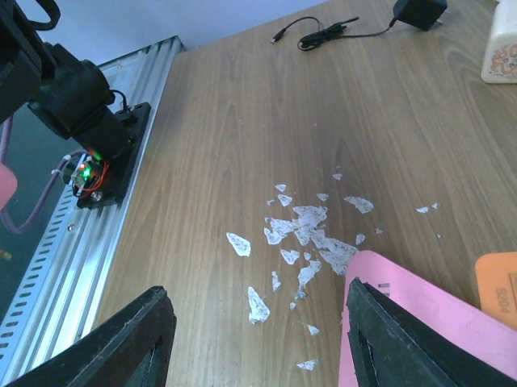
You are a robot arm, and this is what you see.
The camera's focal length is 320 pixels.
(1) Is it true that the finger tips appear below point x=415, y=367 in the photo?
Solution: No.
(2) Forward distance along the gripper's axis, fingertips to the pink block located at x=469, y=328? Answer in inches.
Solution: About 1.7 in.
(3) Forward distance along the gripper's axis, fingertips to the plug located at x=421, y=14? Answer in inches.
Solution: About 14.5 in.
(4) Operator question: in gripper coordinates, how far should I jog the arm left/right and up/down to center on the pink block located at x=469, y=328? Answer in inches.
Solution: 4.3 in to the right, then 2.5 in down.
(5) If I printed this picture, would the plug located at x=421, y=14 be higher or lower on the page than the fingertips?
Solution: Higher.
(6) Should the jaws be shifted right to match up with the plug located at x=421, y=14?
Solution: Yes.
